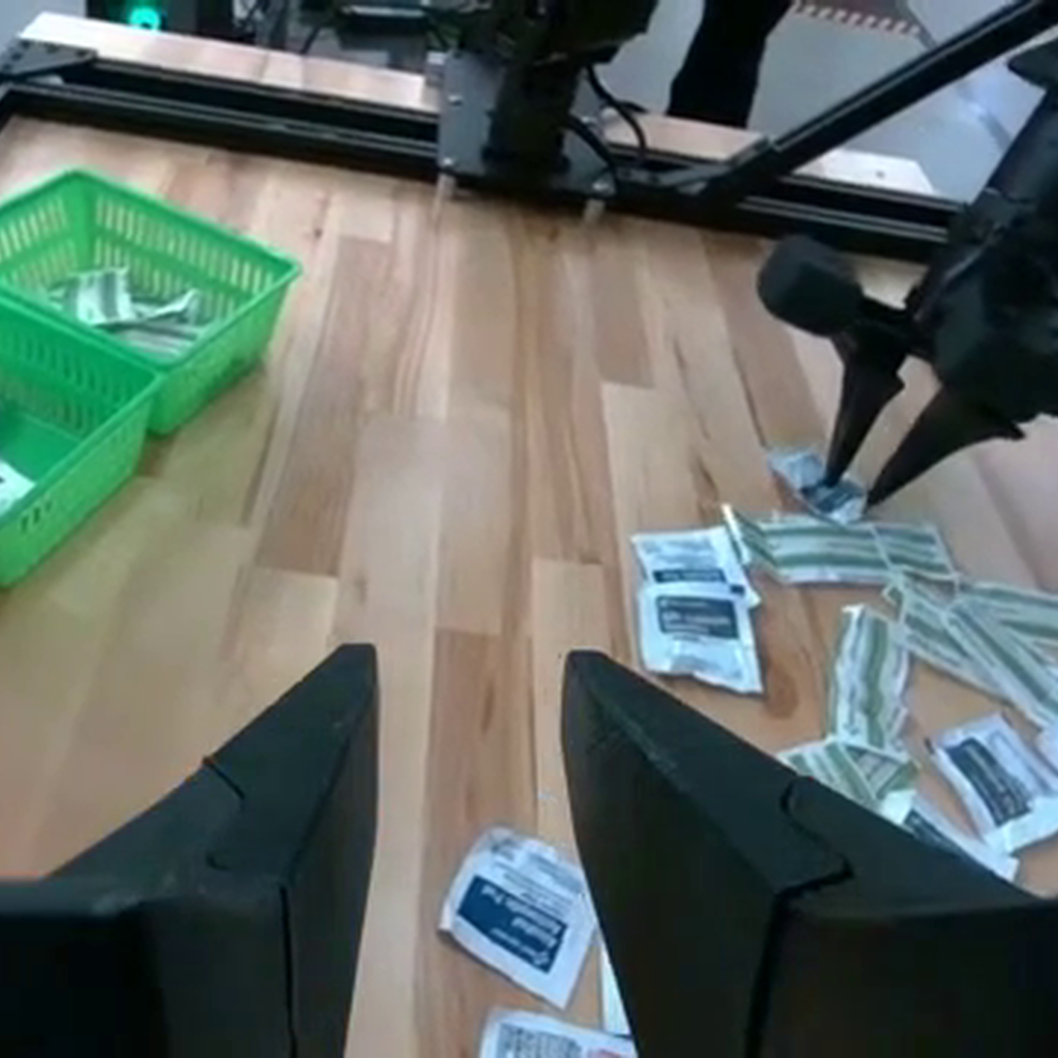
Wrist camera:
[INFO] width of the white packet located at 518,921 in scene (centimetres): 5.2
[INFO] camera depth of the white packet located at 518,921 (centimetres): 33.6
